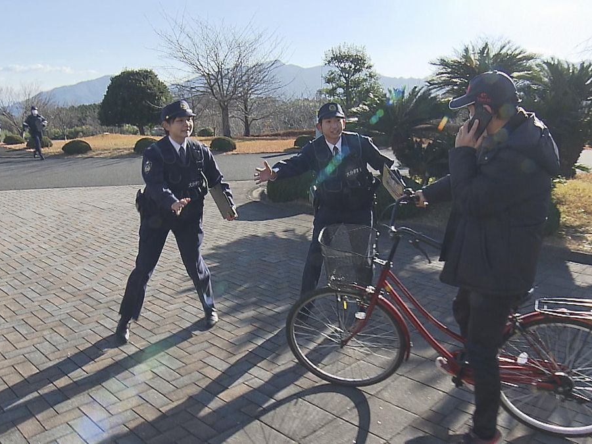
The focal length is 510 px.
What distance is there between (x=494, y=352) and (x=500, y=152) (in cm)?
102

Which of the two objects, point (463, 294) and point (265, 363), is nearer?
point (463, 294)

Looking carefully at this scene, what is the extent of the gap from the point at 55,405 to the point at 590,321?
10.3ft

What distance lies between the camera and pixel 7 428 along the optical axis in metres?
2.91

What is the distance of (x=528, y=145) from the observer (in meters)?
2.28

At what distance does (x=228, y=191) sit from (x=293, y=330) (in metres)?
1.37

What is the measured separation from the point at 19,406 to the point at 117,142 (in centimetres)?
2277

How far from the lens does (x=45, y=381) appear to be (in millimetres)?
3441

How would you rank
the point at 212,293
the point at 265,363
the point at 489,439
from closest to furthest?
the point at 489,439 → the point at 265,363 → the point at 212,293

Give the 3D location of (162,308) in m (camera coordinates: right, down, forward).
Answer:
(-1.26, 0.81, 4.76)

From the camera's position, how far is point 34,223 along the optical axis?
8278 millimetres

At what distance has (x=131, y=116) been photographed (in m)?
30.3

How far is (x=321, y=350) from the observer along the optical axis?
3.83m

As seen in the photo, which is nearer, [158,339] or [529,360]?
[529,360]

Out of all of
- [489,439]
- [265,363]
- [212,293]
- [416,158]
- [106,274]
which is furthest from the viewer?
[416,158]

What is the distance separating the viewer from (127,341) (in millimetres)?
4046

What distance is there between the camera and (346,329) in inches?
134

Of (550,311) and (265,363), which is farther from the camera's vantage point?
(265,363)

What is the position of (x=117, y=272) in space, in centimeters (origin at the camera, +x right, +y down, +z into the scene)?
(-207, 59, 584)

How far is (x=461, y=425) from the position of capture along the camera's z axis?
2.99 metres

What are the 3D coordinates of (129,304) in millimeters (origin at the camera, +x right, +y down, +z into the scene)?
(-1323, 654, 4011)

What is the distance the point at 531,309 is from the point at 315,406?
256cm

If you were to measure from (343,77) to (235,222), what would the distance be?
25900mm
